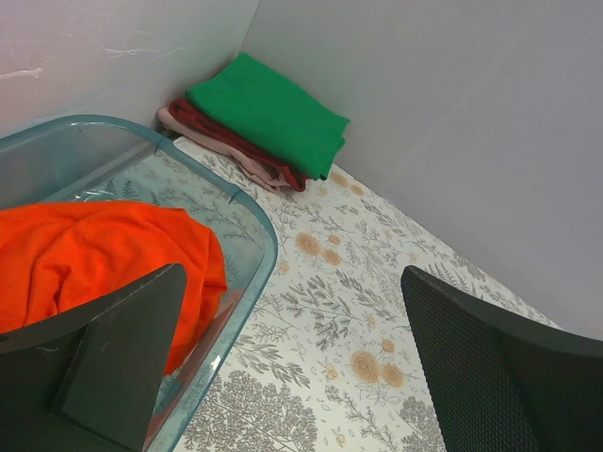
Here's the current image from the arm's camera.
Distance from camera: which is greater, the spot at x=433, y=236 or the spot at x=313, y=327?
the spot at x=433, y=236
Which is the closer of the two, the spot at x=183, y=159 or the spot at x=501, y=56?
the spot at x=183, y=159
I'd like to know which is nearer the camera: the spot at x=231, y=16 or the spot at x=578, y=236.
the spot at x=231, y=16
